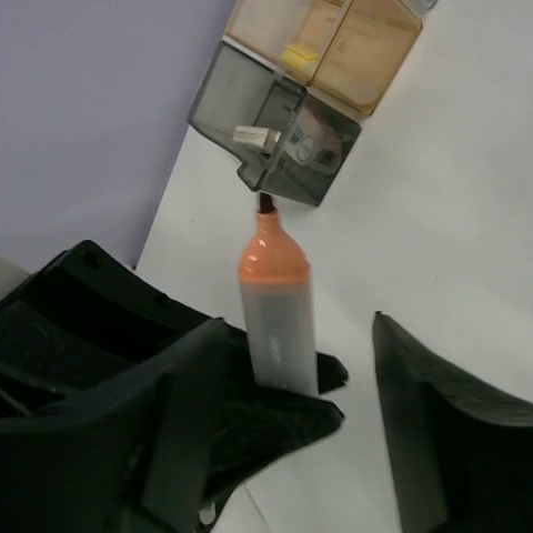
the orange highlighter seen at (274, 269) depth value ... 13.4 cm
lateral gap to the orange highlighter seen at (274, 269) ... 0.7 cm left
